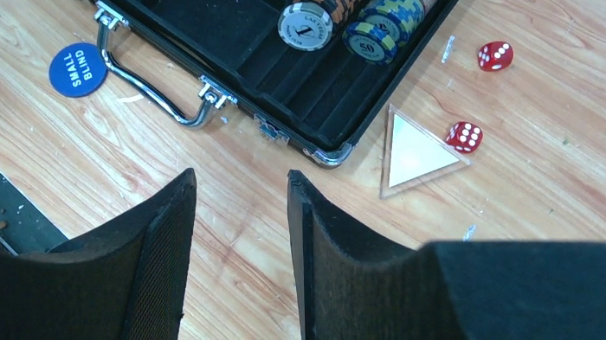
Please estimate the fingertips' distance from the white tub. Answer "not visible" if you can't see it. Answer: not visible
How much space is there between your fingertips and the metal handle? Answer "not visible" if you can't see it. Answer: 6.2 inches
